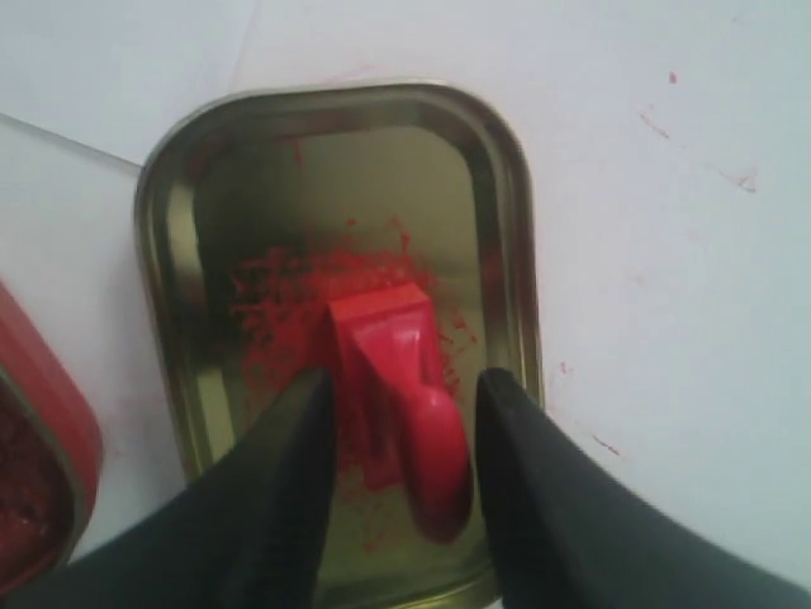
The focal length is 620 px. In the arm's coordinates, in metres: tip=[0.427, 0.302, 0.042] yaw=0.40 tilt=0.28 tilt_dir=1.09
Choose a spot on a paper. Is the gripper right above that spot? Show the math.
Paper: at (99, 72)
Going straight down, the gripper lands at: (401, 441)
Error right in the picture ≈ -0.059 m
Error up in the picture ≈ 0.069 m
Picture right, in the arm's axes = (cos(yaw), sin(yaw)) = (cos(0.40), sin(0.40)) = (0.921, 0.389)
Picture up, in the arm's axes = (-sin(yaw), cos(yaw)) = (-0.389, 0.921)
Move = error right × picture right + error up × picture up = -0.059 × (0.921, 0.389) + 0.069 × (-0.389, 0.921) = (-0.081, 0.041) m
Target = tip + move = (0.427, 0.302) + (-0.081, 0.041) = (0.346, 0.343) m
Distance to move = √((-0.081)² + 0.041²) = 0.091 m
Lined up (within 0.02 m)? 0.091 ≥ 0.02, so no
